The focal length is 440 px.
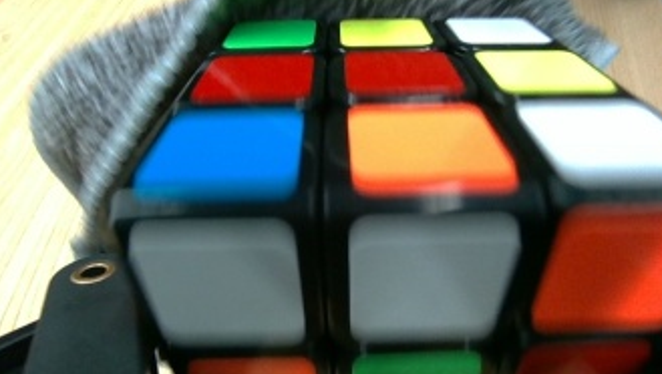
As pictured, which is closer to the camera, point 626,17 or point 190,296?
point 190,296

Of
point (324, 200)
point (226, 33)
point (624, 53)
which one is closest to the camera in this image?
point (324, 200)

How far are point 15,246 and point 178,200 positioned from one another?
0.692ft

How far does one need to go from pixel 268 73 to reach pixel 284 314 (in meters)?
0.040

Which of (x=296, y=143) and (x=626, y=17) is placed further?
(x=626, y=17)

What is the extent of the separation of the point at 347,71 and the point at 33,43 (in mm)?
320

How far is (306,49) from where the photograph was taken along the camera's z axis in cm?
8.2

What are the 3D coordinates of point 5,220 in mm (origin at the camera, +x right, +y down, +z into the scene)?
(-162, 17, 222)

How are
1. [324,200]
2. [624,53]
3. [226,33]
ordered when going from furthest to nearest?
[624,53] → [226,33] → [324,200]

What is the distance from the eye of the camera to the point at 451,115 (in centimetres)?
6.1

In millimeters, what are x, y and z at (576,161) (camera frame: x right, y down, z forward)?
(29, -3, 50)

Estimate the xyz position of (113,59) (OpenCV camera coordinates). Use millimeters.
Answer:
(-51, -30, 105)

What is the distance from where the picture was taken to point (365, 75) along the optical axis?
2.80 inches

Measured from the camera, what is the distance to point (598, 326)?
5.7 centimetres

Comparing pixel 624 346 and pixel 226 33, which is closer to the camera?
pixel 624 346

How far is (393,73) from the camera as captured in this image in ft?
0.235

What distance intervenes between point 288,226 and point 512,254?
0.085 feet

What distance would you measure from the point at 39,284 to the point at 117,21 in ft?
0.629

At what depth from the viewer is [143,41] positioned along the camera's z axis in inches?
4.14

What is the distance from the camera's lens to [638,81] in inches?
8.27

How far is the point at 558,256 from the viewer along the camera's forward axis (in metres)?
0.049

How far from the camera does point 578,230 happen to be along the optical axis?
0.047 m
